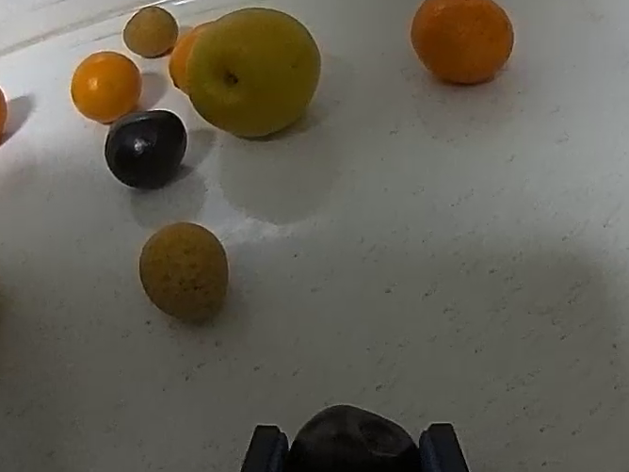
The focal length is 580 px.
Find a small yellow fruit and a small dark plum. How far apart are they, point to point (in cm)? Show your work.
Small yellow fruit: at (184, 264), depth ~ 15.0 cm
Small dark plum: at (351, 463), depth ~ 10.9 cm
Offset across the image ~ 6.0 cm
Depth offset = 15.0 - 10.9 = 4.1 cm
Total distance = sqrt(offset across the image**2 + depth offset**2) = sqrt(6.0**2 + 4.1**2) = 7.3 cm
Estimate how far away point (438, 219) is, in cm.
17.8
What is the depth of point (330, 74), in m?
0.23
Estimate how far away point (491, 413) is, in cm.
13.7
